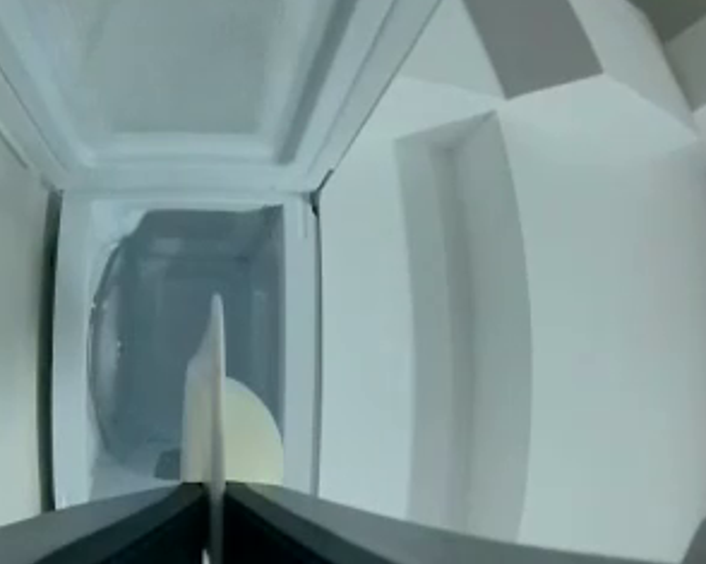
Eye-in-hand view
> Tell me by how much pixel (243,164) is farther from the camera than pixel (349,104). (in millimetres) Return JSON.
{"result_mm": 48}
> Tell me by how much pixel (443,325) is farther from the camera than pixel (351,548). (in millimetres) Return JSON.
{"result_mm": 736}
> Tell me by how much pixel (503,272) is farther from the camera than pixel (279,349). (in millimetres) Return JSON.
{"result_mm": 439}
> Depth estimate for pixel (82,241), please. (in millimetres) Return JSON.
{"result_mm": 252}
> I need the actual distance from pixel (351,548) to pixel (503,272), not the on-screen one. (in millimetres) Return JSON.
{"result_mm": 758}
